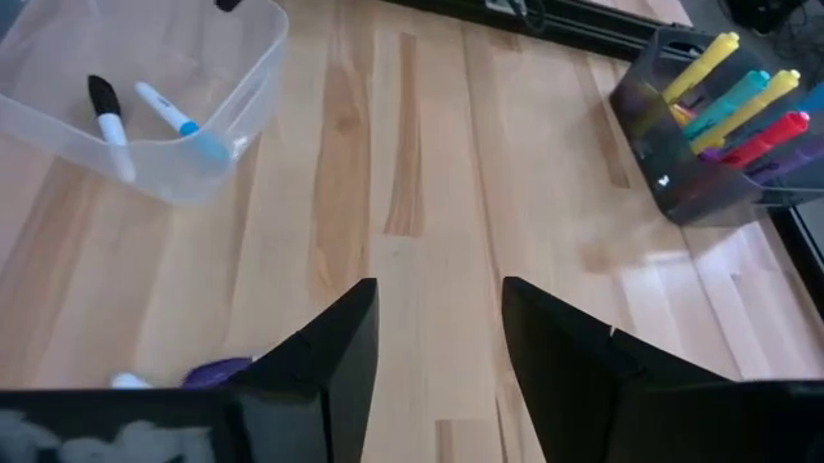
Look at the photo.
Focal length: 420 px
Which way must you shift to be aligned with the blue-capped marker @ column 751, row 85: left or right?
right

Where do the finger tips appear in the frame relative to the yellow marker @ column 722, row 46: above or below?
below

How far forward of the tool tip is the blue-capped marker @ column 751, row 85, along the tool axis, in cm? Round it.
26

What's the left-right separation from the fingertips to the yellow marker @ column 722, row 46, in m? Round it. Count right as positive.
0.26

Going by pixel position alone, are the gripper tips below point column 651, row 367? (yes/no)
no

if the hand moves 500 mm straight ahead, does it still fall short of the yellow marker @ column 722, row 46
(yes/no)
no

